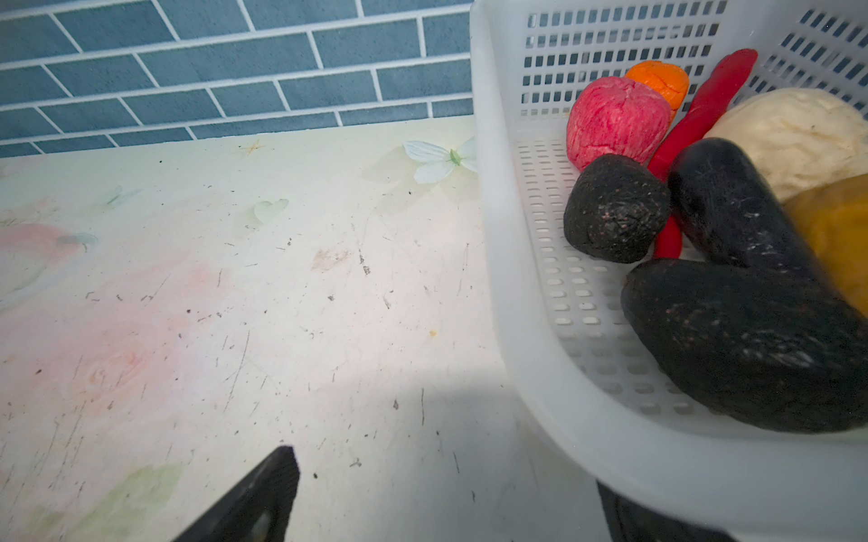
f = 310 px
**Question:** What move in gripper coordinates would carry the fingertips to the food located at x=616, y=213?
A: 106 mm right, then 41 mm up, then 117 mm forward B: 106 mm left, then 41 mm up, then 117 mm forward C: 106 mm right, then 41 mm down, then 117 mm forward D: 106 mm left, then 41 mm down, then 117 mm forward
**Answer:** A

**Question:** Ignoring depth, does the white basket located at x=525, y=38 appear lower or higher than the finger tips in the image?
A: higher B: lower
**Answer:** A

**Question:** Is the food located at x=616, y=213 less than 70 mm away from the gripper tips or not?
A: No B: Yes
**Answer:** A

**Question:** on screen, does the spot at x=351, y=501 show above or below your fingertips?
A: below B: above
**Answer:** A

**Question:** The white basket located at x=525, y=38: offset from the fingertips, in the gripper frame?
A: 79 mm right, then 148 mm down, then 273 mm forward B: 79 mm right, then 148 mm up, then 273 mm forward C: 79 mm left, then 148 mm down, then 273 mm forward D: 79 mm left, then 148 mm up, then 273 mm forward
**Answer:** B

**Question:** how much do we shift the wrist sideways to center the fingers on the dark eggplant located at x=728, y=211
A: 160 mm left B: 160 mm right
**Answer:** B

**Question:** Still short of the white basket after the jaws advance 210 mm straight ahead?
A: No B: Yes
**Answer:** B

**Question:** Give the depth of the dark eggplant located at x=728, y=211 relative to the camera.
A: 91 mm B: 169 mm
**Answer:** B

